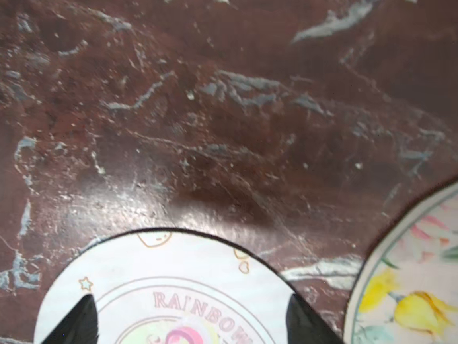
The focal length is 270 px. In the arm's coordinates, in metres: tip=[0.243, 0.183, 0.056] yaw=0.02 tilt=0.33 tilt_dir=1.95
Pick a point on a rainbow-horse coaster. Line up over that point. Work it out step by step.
Rainbow-horse coaster: at (178, 316)
Going straight down, the gripper lands at: (201, 243)
Offset right in the picture: about -0.013 m
Offset up in the picture: about -0.043 m
Picture right, in the arm's axes = (cos(yaw), sin(yaw)) = (cos(0.02), sin(0.02)) = (1.000, 0.020)
Picture up, in the arm's axes = (-sin(yaw), cos(yaw)) = (-0.020, 1.000)
Move = offset right * picture right + offset up * picture up = -0.013 * (1.000, 0.020) + (-0.043) * (-0.020, 1.000) = (-0.012, -0.043) m
Goal = tip + move = (0.243, 0.183) + (-0.012, -0.043) = (0.231, 0.140) m
Distance to move = sqrt((-0.012)^2 + (-0.043)^2) = 0.045 m
Lined up to begin with (within 0.02 m)? 0.045 >= 0.02, so no
